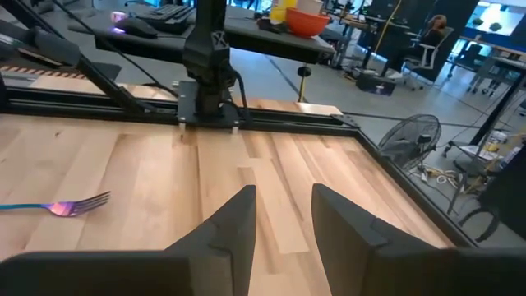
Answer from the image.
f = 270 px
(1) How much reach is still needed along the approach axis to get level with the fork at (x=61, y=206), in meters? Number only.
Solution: 0.182
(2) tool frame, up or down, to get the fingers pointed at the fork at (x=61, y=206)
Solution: down
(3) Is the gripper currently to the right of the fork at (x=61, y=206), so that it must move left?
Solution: yes
